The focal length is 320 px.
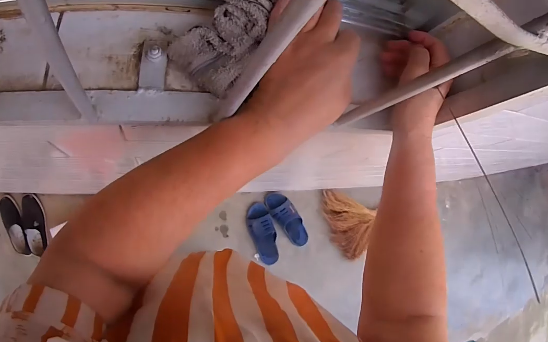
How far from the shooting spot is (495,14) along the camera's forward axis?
4.04 inches

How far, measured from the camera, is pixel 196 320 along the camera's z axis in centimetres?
19.6

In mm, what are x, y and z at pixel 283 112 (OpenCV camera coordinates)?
(8, -46, 249)

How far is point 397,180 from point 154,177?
0.226m

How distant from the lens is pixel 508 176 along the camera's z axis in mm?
1969

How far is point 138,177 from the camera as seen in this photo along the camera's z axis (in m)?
0.238

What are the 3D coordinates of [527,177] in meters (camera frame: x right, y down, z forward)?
(2.174, 0.086, 2.135)

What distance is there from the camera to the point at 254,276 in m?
0.387

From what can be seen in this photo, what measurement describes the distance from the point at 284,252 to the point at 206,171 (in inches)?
47.33

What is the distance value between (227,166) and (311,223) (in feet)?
4.005

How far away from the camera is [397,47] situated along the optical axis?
334mm

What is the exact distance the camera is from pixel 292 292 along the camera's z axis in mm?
356

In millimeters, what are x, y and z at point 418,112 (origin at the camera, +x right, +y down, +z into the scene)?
(141, -57, 289)

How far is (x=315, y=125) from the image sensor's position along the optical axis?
0.258 meters

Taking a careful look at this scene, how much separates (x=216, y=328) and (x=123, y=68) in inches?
8.85

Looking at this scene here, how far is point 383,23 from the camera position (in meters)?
0.344

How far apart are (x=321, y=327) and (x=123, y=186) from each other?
21.3 centimetres
